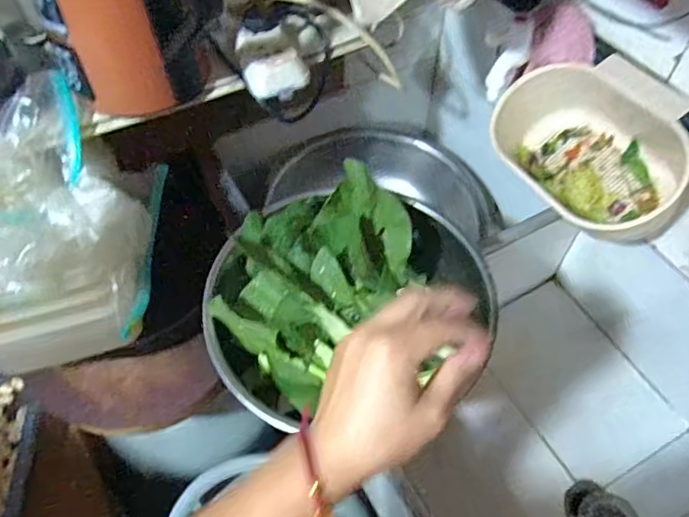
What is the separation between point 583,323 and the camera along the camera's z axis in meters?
0.879

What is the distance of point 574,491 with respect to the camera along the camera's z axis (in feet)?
2.355

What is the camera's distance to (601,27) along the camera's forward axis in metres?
0.635

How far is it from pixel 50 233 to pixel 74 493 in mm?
488

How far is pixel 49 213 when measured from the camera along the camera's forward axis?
1.601 feet

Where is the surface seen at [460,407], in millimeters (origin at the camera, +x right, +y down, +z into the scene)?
(165, 213, 768)

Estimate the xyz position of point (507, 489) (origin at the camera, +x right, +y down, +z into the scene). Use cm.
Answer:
(22.0, 31.2, 72.7)

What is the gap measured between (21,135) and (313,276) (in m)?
0.307

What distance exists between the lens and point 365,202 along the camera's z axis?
1.893 feet

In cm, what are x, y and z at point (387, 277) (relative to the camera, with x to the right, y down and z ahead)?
(4.4, 1.9, 54.7)

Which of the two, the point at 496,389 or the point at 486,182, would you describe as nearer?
the point at 496,389

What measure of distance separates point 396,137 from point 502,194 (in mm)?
213

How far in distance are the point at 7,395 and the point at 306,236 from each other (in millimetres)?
600

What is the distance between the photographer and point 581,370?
891 mm

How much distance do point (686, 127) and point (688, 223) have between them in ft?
0.445

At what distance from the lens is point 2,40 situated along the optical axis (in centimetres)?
62.5

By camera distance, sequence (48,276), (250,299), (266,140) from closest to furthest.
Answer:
1. (48,276)
2. (250,299)
3. (266,140)

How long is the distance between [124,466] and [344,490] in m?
0.669

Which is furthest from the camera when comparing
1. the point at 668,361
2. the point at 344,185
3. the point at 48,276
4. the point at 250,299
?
the point at 668,361

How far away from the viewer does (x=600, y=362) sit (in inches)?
34.07

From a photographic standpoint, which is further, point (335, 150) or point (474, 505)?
point (335, 150)

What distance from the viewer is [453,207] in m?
0.907

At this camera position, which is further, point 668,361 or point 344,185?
point 668,361
